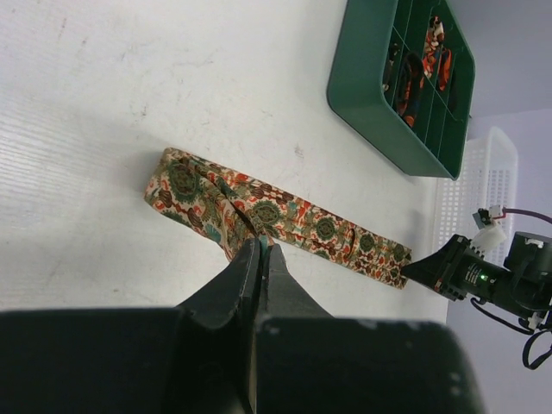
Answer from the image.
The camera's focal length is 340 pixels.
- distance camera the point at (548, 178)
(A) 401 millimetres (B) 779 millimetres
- B
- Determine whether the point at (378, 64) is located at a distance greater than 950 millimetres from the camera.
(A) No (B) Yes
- A
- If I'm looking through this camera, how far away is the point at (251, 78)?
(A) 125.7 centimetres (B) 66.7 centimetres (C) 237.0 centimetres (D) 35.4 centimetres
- D
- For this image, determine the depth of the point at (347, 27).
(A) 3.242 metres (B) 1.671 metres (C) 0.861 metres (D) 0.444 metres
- D
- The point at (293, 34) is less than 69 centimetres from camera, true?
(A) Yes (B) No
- A
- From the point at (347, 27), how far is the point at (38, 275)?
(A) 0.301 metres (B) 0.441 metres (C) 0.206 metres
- B
